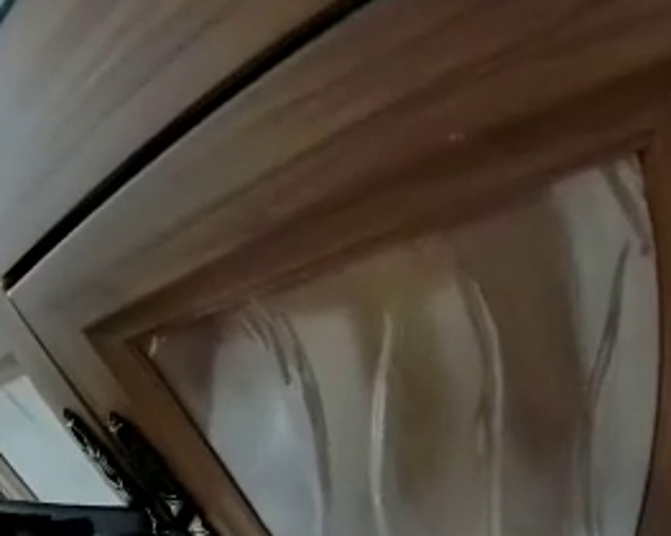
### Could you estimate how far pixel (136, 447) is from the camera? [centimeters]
15.6 centimeters.

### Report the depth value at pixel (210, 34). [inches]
3.7 inches.

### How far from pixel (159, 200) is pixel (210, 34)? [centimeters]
5.1 centimeters.

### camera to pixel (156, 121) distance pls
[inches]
4.1 inches.

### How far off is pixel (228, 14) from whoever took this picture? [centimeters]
9.1 centimeters.

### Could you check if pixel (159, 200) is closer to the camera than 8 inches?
Yep.

